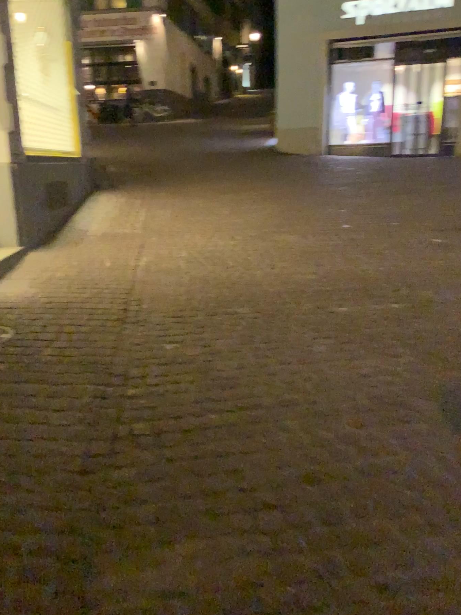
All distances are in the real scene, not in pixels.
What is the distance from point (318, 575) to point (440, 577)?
0.37 meters

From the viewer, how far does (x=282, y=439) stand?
2.28 meters

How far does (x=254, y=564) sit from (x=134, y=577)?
0.37m

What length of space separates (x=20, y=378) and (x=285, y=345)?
4.78 feet

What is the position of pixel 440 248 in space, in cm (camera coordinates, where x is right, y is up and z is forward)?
(195, 54, 500)

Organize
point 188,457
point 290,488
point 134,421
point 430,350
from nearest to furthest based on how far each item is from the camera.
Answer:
point 290,488 < point 188,457 < point 134,421 < point 430,350

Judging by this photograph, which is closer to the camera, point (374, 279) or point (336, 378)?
point (336, 378)

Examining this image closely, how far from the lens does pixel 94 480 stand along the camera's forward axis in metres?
2.05

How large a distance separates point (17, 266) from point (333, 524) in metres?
3.65

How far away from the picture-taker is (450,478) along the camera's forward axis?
2.03 meters

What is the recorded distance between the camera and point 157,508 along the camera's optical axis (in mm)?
1914

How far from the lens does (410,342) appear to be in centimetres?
315

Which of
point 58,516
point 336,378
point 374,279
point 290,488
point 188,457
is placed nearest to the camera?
point 58,516

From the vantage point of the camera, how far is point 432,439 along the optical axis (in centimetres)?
226

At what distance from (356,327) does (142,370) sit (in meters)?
1.36

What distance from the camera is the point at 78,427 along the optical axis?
2.39 metres

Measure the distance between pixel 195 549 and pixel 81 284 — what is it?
2824 mm

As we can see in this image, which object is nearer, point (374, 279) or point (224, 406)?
point (224, 406)

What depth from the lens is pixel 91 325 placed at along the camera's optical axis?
136 inches

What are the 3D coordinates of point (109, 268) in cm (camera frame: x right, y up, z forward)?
(-102, 32, 455)

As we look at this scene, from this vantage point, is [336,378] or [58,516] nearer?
[58,516]

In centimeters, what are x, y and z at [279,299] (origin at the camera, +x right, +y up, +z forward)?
(36, 6, 386)

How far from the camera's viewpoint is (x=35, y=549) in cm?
173
